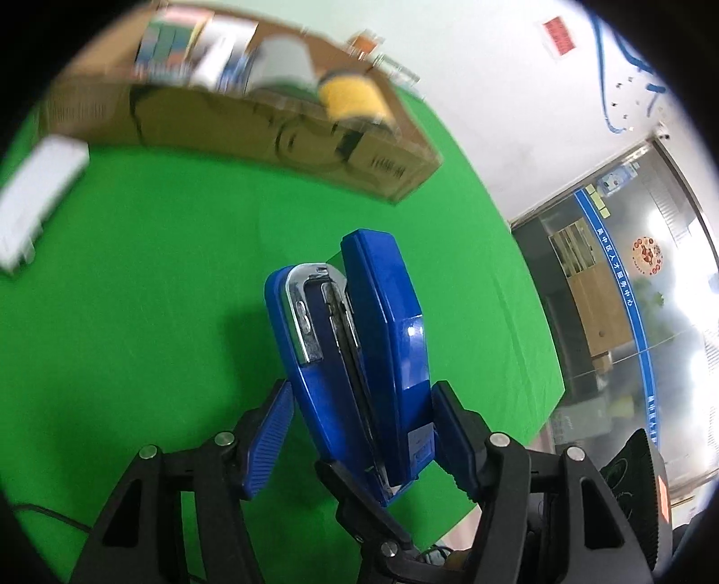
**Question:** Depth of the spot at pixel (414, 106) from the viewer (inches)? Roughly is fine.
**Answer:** Approx. 26in

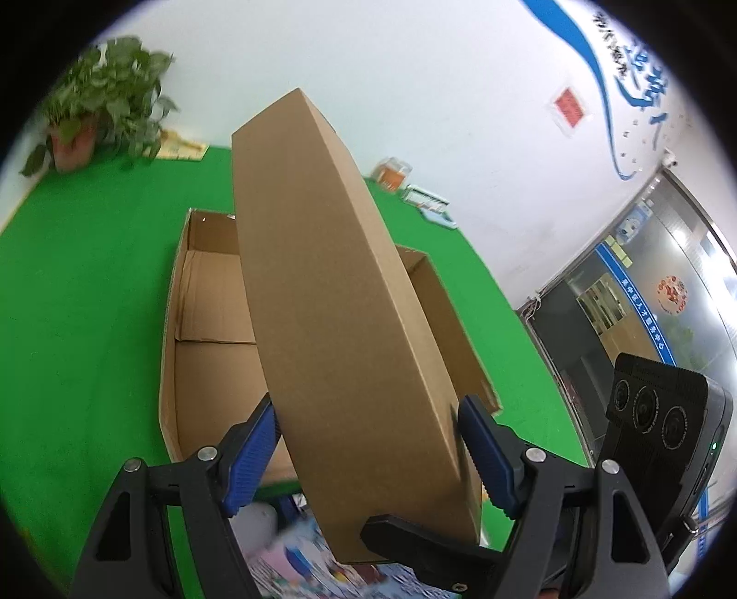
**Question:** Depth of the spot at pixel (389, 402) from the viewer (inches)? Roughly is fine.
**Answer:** Approx. 4in

